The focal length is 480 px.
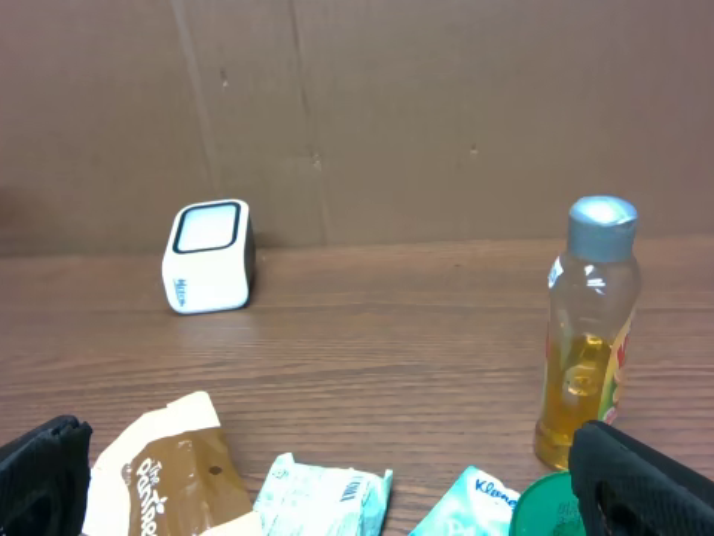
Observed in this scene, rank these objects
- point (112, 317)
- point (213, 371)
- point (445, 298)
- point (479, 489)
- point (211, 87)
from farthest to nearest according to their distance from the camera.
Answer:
point (211, 87) > point (112, 317) > point (445, 298) > point (213, 371) > point (479, 489)

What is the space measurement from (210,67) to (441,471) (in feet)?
1.688

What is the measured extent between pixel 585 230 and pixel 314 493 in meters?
0.205

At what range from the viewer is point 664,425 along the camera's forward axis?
32.3cm

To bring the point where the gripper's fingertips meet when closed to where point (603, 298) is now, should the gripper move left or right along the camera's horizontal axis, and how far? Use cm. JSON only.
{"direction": "right", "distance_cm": 12.7}

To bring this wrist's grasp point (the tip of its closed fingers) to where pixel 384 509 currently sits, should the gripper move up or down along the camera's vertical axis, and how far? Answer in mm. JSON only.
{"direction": "down", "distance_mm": 103}

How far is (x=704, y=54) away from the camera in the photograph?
491mm

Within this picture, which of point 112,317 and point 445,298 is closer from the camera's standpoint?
point 445,298

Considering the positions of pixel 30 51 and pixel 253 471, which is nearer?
pixel 253 471

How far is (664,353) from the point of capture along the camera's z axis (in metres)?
0.385

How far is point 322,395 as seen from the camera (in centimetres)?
38.4

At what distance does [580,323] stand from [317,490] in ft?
0.567

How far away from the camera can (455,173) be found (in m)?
0.584

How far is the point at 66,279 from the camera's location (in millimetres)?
650

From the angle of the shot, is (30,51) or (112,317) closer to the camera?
(112,317)

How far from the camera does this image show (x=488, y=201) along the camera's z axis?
0.591m

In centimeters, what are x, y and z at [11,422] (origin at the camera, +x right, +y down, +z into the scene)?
(-28.9, 12.9, 39.1)

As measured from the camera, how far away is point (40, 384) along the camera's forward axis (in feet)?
1.424

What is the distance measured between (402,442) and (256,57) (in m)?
0.460

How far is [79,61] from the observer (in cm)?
60.2

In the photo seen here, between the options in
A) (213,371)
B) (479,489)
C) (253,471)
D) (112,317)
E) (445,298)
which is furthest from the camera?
(112,317)

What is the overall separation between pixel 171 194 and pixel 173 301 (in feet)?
0.692

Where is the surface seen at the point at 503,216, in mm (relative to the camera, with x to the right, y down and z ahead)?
(179, -63, 596)

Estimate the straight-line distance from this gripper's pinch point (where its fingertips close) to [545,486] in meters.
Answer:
0.139

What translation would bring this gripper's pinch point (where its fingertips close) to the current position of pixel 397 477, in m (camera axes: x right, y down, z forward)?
(0.029, 0.098, 0.212)

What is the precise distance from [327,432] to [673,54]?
50.1cm

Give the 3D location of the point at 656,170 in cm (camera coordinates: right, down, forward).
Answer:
(33.4, -10.9, 54.5)
